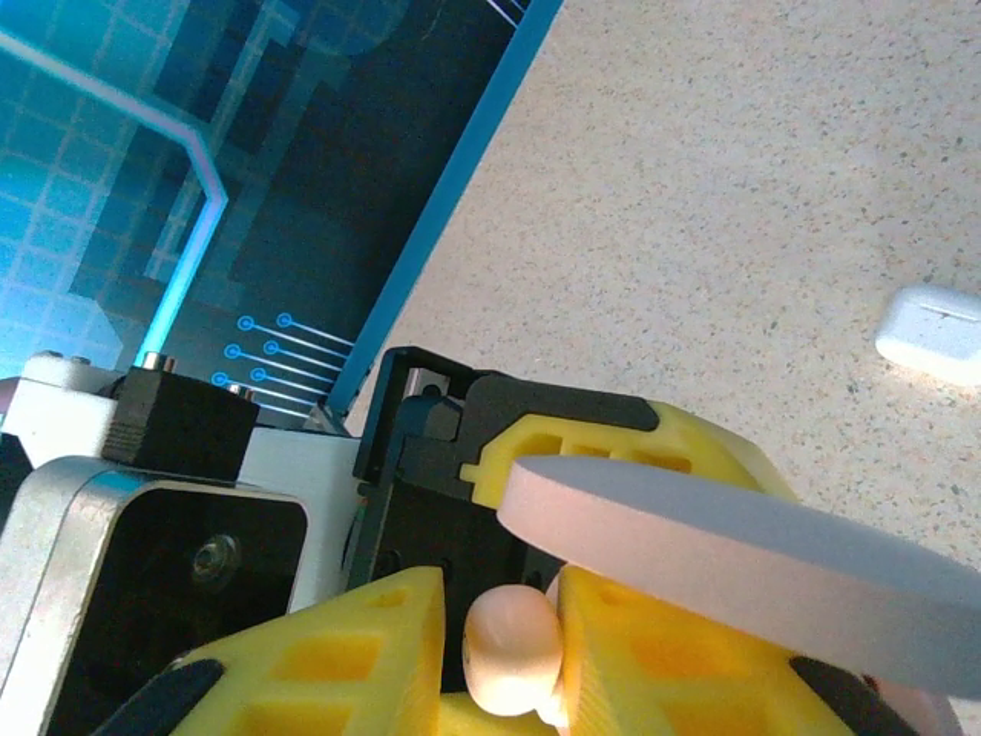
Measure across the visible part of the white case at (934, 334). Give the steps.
Real size: about 4.6 cm
Edges: (924, 373), (947, 288)
Size in pixels = sqrt((947 - 924)^2 + (373 - 288)^2) = 88 px
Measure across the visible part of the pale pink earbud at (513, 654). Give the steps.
Real size: about 1.4 cm
Edges: (463, 657), (562, 653)
Size in pixels = sqrt((562 - 463)^2 + (657 - 653)^2) = 99 px
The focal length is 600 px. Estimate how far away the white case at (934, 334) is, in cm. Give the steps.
Depth = focal length * real size / size in pixels = 600 * 4.6 / 88 = 31.4 cm
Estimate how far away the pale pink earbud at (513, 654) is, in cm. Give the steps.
Depth = focal length * real size / size in pixels = 600 * 1.4 / 99 = 8.5 cm
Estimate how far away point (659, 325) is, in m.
0.449
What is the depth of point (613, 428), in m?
0.107
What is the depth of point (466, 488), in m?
0.117
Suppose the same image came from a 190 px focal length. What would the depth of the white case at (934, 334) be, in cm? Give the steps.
Depth = focal length * real size / size in pixels = 190 * 4.6 / 88 = 9.9 cm
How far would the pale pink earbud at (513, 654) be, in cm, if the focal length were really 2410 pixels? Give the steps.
Depth = focal length * real size / size in pixels = 2410 * 1.4 / 99 = 34.1 cm
